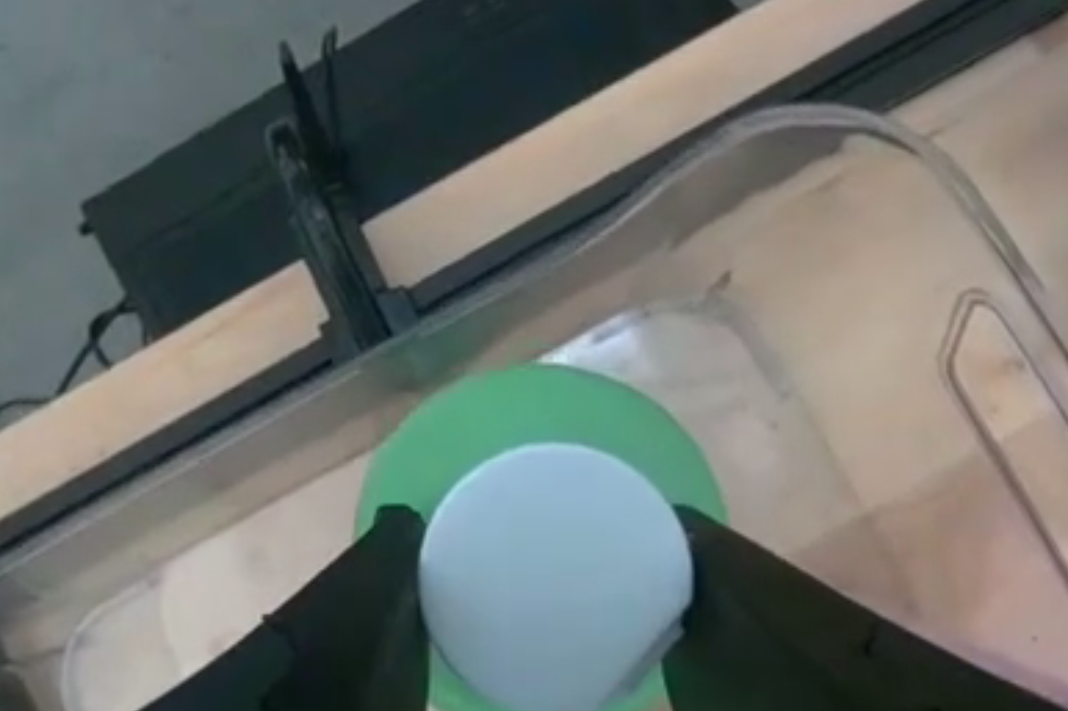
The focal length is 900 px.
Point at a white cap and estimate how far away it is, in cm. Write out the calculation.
Position in the image: (554, 585)
Opposite edges: (459, 671), (646, 483)
Size in pixels = √((646 − 459)² + (671 − 483)²) = 265 px
True size ≈ 2.6 cm
Distance = focal length × true size / size in pixels = 900 × 2.6 / 265 = 8.8 cm
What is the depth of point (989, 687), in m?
0.064
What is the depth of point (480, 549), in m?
0.089
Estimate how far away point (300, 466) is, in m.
0.252
